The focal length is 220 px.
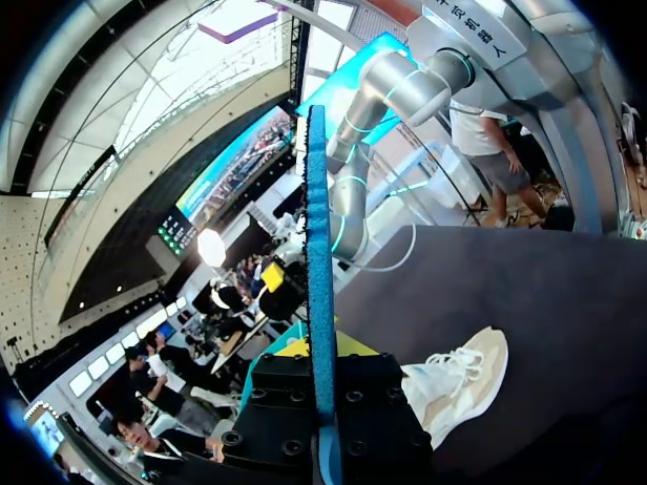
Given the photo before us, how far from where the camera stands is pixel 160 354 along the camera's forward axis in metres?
1.868

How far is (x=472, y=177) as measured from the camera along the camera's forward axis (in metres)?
1.701

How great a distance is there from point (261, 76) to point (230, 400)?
255.72 inches

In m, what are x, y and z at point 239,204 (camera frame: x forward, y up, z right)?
(6.348, 1.168, -2.529)

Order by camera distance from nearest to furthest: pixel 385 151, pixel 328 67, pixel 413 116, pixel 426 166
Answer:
1. pixel 413 116
2. pixel 426 166
3. pixel 328 67
4. pixel 385 151

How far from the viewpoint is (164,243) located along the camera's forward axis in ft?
18.579

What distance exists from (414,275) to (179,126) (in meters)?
5.728

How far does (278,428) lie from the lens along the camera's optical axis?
4.9 centimetres

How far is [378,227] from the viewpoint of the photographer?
5.684 feet

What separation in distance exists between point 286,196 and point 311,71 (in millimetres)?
3967

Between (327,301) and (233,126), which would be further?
(233,126)

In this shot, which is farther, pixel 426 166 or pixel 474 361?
pixel 426 166

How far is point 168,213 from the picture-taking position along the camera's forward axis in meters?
5.577

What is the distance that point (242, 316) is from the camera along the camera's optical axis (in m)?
2.125

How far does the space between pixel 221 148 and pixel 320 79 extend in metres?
3.675

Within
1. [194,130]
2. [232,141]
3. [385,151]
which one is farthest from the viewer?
[232,141]

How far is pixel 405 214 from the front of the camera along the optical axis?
1.703m

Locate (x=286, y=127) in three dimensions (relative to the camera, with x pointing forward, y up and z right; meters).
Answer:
(6.057, 3.496, -1.139)

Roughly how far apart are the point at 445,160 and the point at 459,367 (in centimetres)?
232.9

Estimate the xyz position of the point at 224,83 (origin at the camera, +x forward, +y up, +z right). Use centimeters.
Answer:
(385.8, 376.1, -234.6)

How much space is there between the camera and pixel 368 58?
1.227 meters

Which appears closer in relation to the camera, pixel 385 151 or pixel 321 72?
pixel 321 72

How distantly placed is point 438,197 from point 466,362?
2172 millimetres
